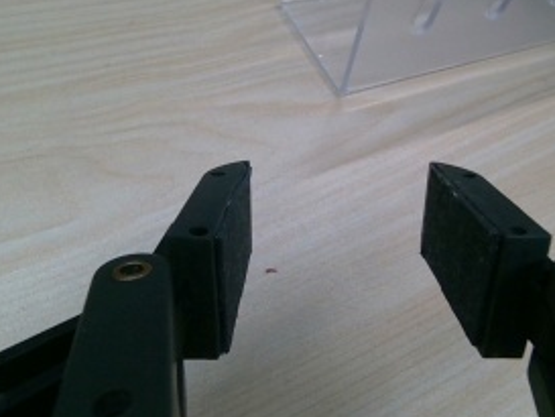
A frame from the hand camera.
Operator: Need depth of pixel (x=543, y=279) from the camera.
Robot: approx. 2.9 inches
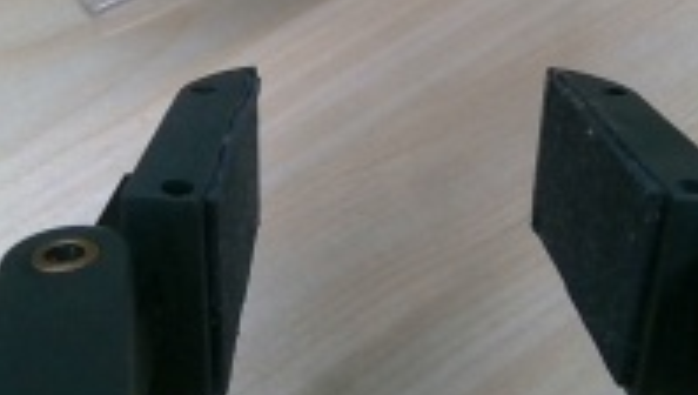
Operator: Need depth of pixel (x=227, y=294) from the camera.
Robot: approx. 3.4 inches
